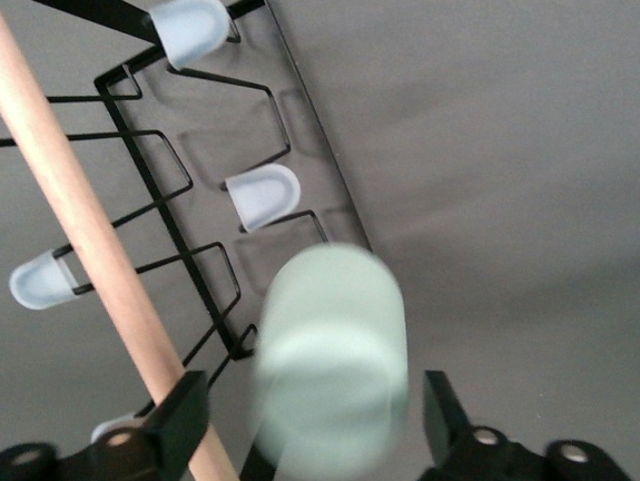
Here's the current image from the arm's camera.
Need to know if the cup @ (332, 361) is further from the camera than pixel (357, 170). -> nope
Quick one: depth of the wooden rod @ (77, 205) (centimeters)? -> about 13.8 cm
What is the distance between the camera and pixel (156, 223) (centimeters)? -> about 32.4 cm
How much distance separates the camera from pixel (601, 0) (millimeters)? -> about 261 mm
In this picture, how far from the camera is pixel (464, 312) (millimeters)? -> about 320 mm
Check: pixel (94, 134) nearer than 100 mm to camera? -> nope
